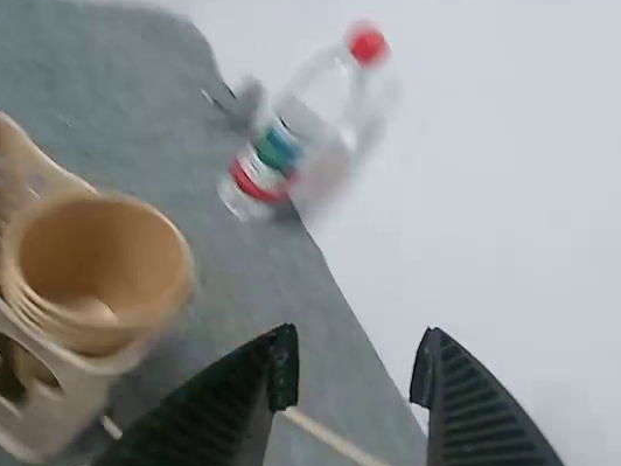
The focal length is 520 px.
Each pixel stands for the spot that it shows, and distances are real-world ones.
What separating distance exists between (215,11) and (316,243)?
31.6 cm

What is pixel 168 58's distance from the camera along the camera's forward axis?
635 mm

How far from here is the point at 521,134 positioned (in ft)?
1.358

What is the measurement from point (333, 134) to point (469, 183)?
12.5 centimetres

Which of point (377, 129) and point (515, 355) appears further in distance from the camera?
point (377, 129)

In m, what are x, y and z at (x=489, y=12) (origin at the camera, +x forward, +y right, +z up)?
(0.424, 0.145, 0.178)

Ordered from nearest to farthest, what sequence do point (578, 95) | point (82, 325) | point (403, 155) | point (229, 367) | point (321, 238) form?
1. point (229, 367)
2. point (82, 325)
3. point (578, 95)
4. point (403, 155)
5. point (321, 238)

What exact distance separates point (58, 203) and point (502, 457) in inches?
9.73

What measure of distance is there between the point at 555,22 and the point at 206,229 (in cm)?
34.5

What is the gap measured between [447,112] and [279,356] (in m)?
0.383

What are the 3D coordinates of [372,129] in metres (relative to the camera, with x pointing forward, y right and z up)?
(0.511, 0.061, 0.101)

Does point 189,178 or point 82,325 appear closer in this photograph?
point 82,325

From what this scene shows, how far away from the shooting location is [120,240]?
30.7cm

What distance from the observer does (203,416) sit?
9.7 centimetres

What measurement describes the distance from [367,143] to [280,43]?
6.42 inches

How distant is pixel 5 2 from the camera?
0.553 m

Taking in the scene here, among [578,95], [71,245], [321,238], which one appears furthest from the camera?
[321,238]

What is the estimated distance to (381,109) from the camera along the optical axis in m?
0.502

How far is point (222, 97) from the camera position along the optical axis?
0.643 m

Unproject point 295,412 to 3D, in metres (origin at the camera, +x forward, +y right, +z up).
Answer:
(0.447, -0.012, -0.153)

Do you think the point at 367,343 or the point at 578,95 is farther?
the point at 367,343

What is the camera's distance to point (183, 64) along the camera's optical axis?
64.2 cm

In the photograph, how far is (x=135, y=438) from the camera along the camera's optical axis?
0.089 meters
